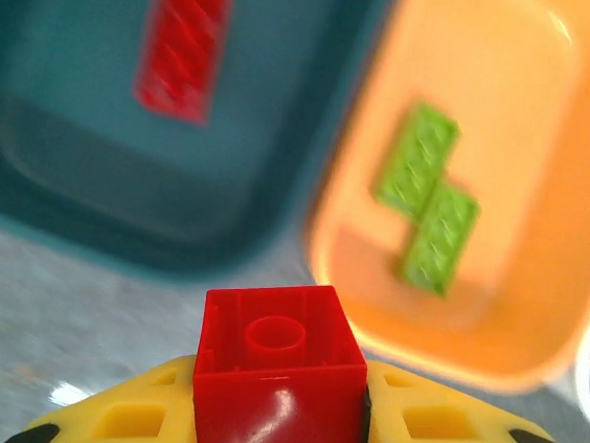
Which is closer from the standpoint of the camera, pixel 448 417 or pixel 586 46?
pixel 448 417

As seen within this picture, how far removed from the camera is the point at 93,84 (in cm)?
21.2

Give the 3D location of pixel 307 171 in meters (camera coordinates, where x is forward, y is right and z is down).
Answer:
(0.180, 0.005, -0.022)

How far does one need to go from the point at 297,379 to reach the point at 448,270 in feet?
0.697

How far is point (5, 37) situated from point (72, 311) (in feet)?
0.462

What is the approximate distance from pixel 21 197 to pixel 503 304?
0.925 feet

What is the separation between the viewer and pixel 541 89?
0.280 m

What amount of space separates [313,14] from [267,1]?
0.027m

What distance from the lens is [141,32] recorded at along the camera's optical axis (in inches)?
8.54

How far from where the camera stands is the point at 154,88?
0.200m

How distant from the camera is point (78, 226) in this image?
0.618 feet

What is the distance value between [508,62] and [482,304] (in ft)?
0.519

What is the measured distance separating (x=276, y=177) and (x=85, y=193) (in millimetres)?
103

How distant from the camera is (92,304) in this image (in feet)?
0.727

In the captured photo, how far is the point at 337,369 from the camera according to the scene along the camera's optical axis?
69mm

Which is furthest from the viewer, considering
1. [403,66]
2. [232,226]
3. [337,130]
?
[403,66]

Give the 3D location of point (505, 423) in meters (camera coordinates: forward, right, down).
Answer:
(0.065, 0.033, 0.032)

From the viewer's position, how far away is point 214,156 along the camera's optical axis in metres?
0.230

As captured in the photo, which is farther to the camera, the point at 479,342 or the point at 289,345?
the point at 479,342

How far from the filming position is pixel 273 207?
0.202m

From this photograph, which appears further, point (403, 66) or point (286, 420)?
point (403, 66)

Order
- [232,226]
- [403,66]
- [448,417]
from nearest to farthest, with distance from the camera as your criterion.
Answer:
[448,417]
[232,226]
[403,66]

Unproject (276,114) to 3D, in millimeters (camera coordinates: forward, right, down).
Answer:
(237, -11, -61)
